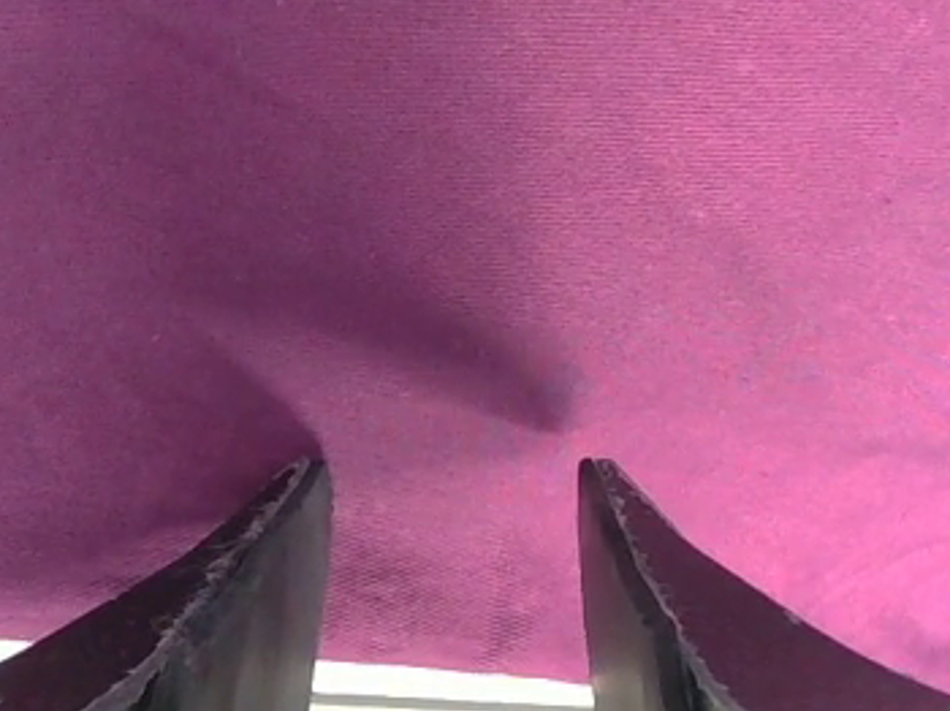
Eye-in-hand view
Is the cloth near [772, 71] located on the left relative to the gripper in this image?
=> No
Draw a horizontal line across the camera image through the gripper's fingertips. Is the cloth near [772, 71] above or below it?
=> Above
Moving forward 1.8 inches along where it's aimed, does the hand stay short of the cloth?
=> No
